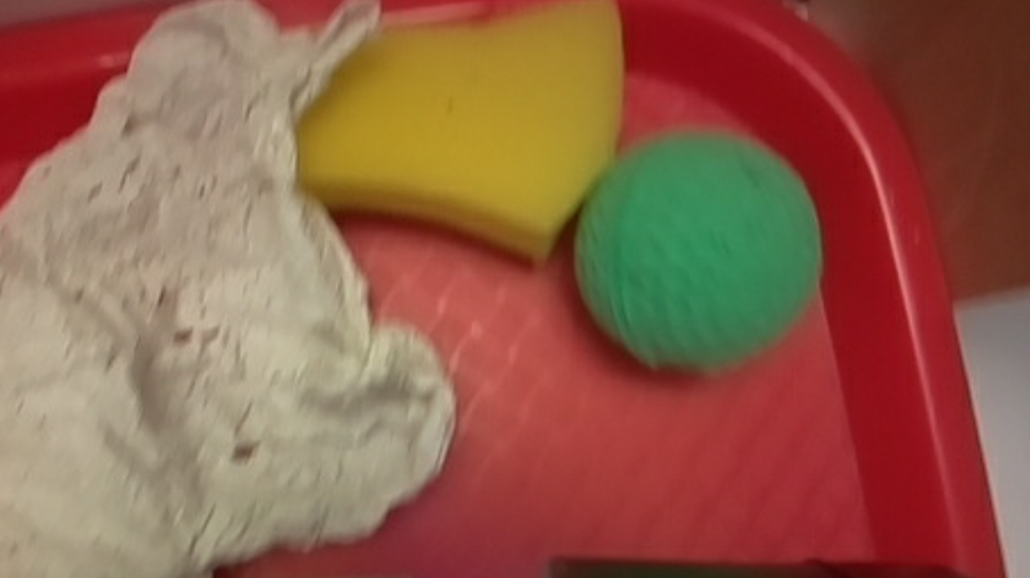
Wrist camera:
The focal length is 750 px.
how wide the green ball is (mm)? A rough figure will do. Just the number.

42

